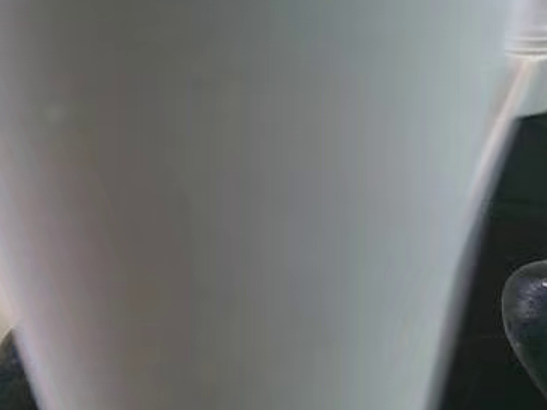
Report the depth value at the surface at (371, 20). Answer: The distance from the camera to the surface at (371, 20) is 2.0 in.
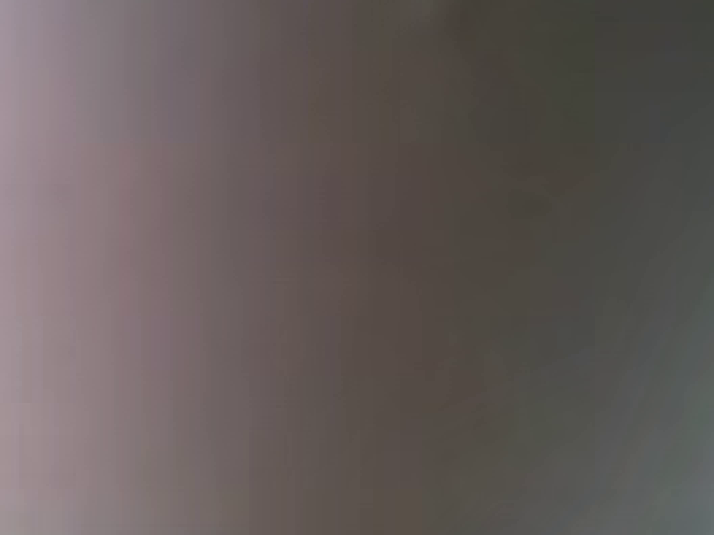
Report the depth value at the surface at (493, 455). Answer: The distance from the camera to the surface at (493, 455) is 2.3 in.
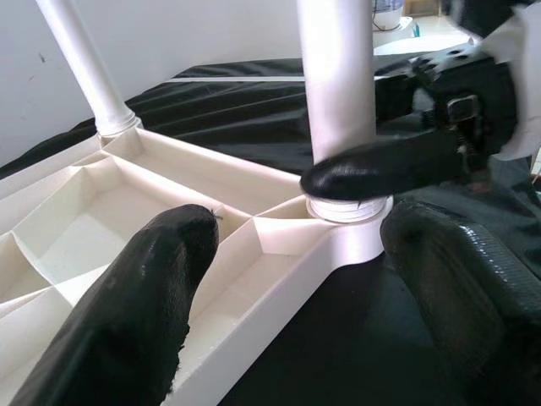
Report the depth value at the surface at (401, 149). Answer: The distance from the camera to the surface at (401, 149) is 6.2 in.
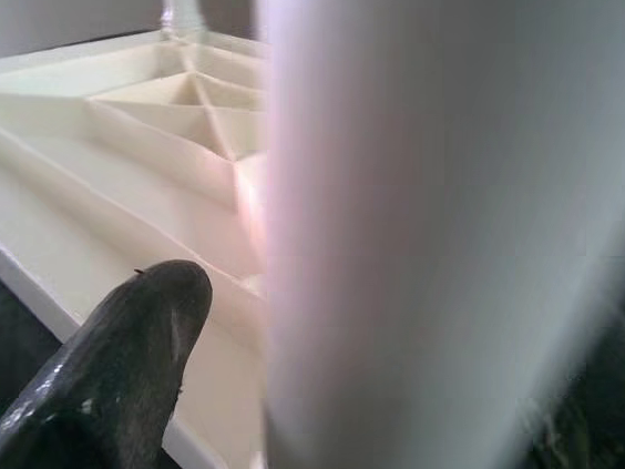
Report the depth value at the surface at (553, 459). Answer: The distance from the camera to the surface at (553, 459) is 2.9 in.
